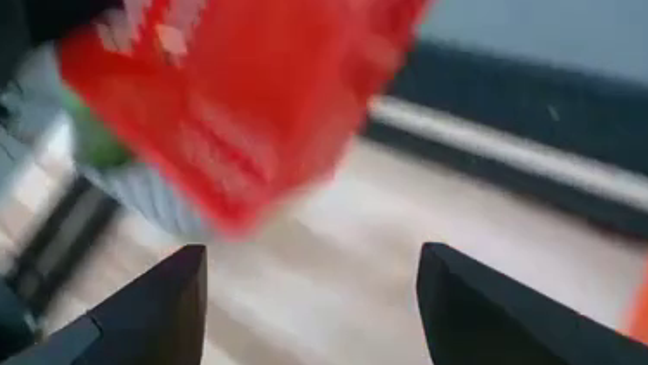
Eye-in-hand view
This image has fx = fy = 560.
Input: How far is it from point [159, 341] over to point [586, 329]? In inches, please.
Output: 2.1 in
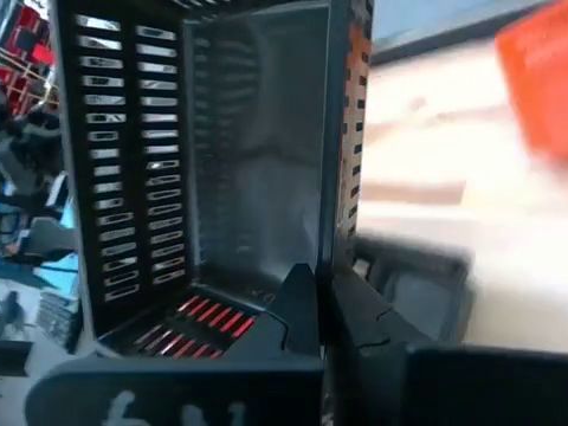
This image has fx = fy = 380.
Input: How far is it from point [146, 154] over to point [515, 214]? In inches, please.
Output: 15.0 in
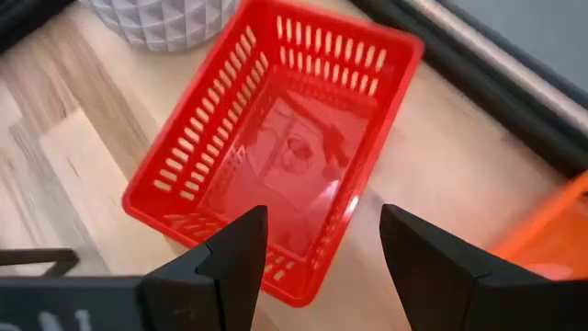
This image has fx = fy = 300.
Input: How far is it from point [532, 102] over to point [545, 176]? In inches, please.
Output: 2.0 in
